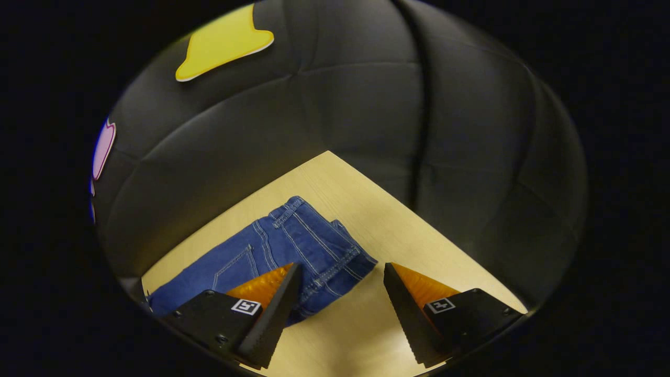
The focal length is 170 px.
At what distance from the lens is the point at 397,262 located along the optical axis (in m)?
0.177

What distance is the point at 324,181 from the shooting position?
1.080ft

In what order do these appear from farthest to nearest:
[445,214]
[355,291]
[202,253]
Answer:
1. [445,214]
2. [202,253]
3. [355,291]

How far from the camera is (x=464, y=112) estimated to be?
0.214 m

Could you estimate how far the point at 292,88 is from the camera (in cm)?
20.8

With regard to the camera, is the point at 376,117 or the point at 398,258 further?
the point at 376,117

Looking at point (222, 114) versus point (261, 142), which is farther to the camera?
point (261, 142)

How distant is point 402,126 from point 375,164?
12.9cm

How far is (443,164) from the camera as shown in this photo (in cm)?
32.2

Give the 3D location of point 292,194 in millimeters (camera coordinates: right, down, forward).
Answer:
(-86, 4, 326)

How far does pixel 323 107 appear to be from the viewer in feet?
0.893

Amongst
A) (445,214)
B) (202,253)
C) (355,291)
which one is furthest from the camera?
(445,214)

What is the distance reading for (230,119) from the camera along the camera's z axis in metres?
0.198

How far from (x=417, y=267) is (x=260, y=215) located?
28.1 cm

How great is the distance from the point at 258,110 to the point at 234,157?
4.28 inches

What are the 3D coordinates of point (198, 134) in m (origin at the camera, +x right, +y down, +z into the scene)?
(-0.212, -0.101, 0.179)

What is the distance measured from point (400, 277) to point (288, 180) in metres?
0.318

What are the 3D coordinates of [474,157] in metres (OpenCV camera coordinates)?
(0.282, -0.082, 0.249)

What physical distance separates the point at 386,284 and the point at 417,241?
8.7 centimetres

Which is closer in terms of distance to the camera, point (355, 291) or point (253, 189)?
point (355, 291)

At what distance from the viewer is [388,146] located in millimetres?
380

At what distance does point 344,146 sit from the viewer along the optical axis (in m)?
0.380

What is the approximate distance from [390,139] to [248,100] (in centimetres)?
31.5
